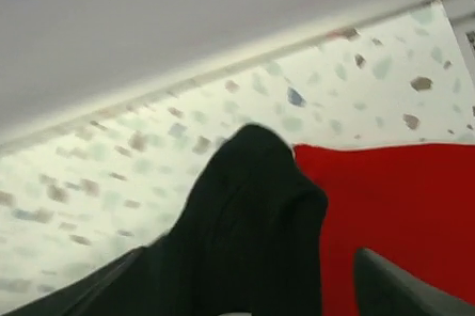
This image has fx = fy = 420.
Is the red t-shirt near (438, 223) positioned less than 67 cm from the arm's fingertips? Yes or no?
yes

